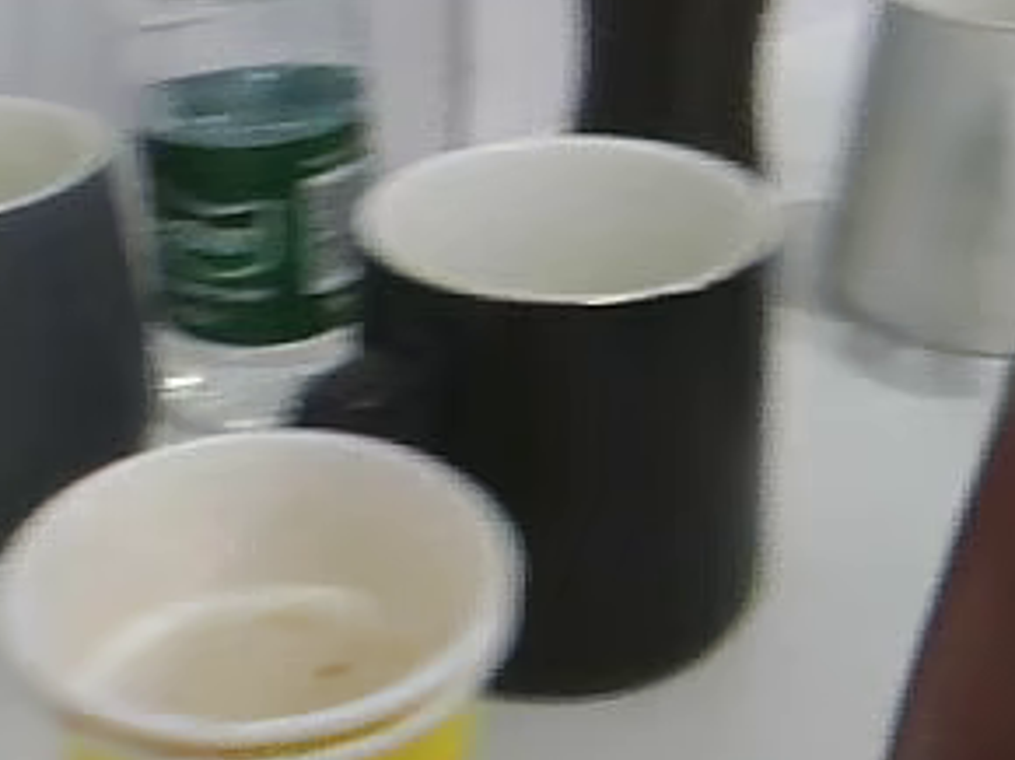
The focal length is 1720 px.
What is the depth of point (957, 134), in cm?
41.8
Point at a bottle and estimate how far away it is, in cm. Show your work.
Location: (250, 12)
Opposite edges: (135, 71), (365, 60)
Apparent size = √((365 - 135)² + (71 - 60)²) = 230 px
Real size ≈ 5.4 cm
Depth = focal length × real size / apparent size = 1720 × 5.4 / 230 = 40.4 cm
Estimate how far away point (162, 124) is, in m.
0.395
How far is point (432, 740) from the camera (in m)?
0.224
